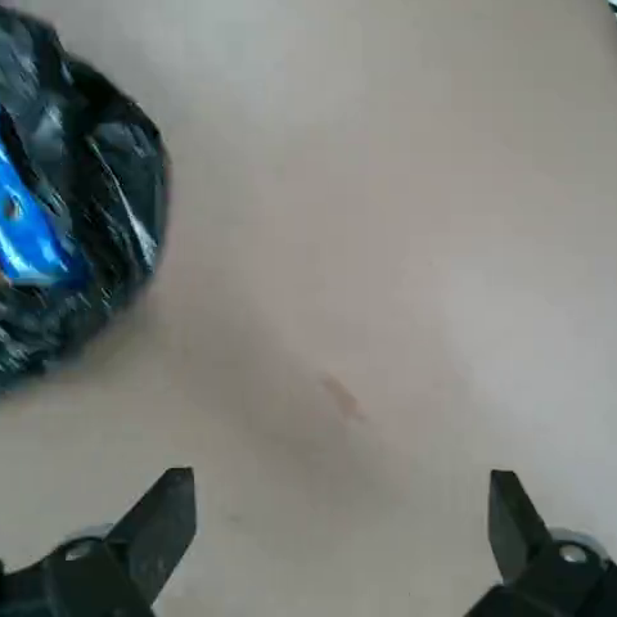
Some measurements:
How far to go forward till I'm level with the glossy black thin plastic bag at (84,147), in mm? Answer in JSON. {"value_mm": 301}
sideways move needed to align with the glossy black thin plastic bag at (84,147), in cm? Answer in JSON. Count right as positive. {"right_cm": -25.1}
